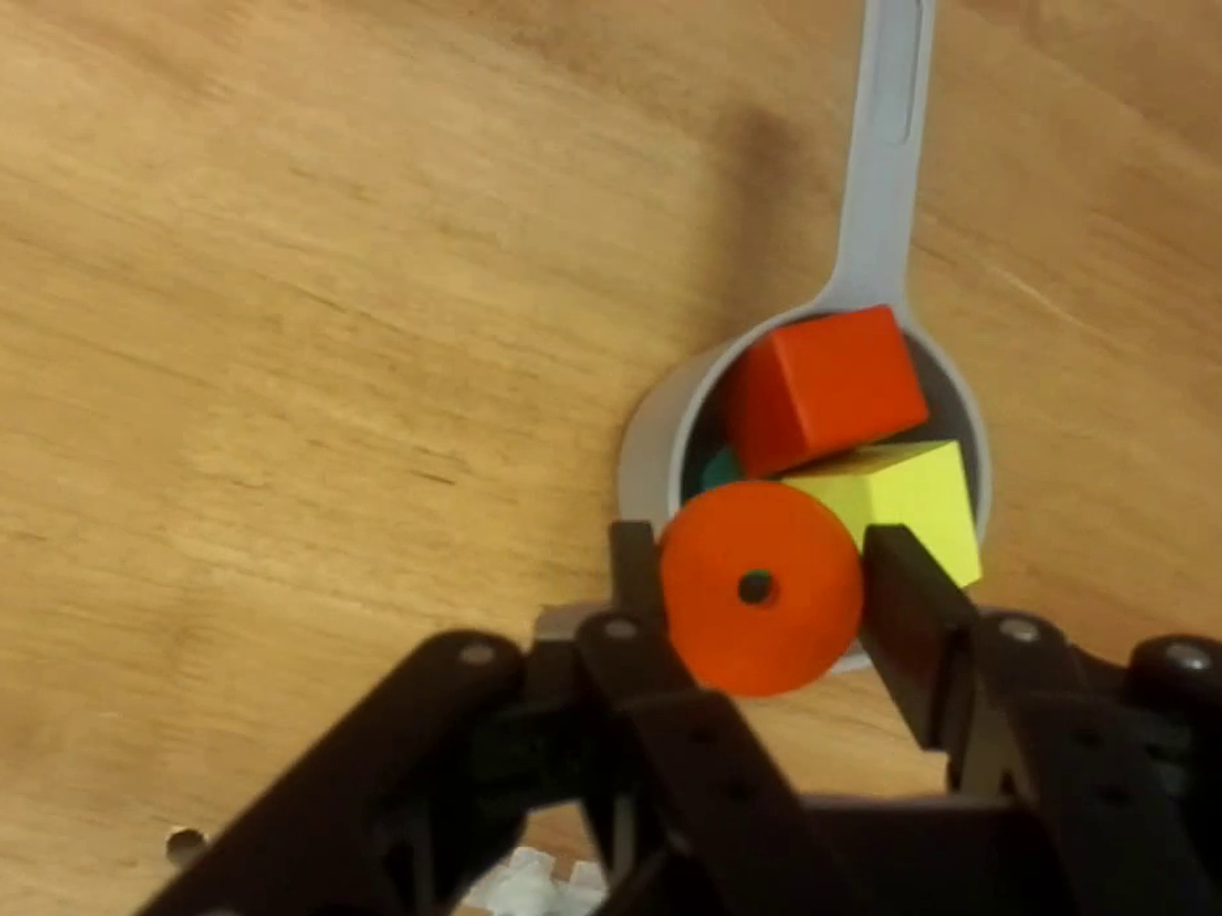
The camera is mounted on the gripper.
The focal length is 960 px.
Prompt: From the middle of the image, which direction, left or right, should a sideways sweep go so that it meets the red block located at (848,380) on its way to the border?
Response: right

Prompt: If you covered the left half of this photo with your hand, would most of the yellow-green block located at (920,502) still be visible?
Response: yes

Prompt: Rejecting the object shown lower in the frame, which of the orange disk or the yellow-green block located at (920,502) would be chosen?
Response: the yellow-green block

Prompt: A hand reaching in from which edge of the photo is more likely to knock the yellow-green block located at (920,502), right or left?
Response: right

